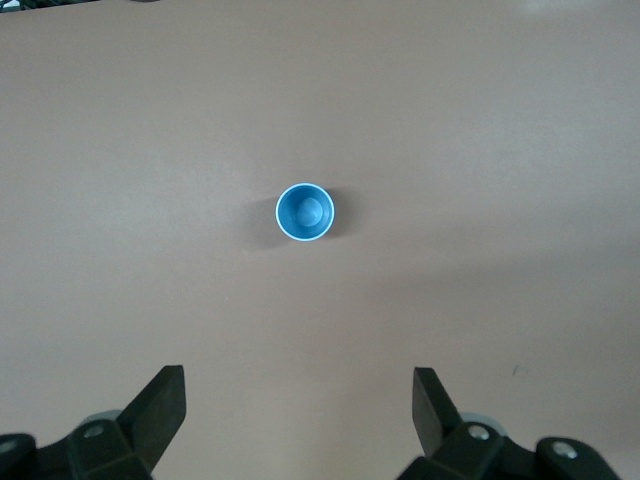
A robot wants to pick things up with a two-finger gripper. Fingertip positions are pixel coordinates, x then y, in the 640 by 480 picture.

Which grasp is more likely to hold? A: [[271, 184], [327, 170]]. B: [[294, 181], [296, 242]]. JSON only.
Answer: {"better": "B", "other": "slips"}

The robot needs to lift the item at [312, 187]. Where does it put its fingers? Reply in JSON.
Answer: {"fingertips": [[292, 182], [298, 242]]}

